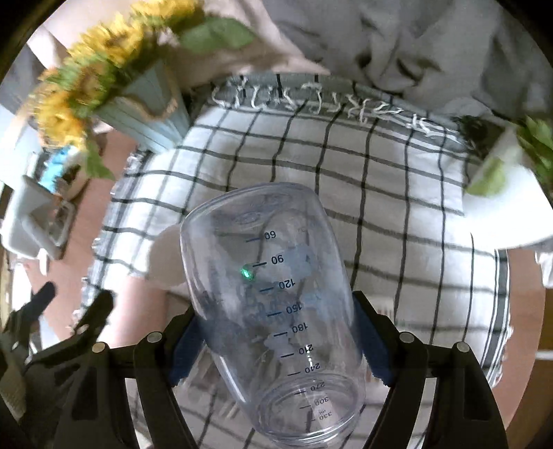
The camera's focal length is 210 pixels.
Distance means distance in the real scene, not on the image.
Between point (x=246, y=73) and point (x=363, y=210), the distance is 303mm.
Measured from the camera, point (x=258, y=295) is 79mm away.
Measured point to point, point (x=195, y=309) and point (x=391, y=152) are 314mm apart.
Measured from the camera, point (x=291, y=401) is 68mm away.
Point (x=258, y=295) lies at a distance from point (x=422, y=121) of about 362mm.
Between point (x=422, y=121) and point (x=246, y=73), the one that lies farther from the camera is point (x=246, y=73).
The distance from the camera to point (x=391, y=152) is 272mm.
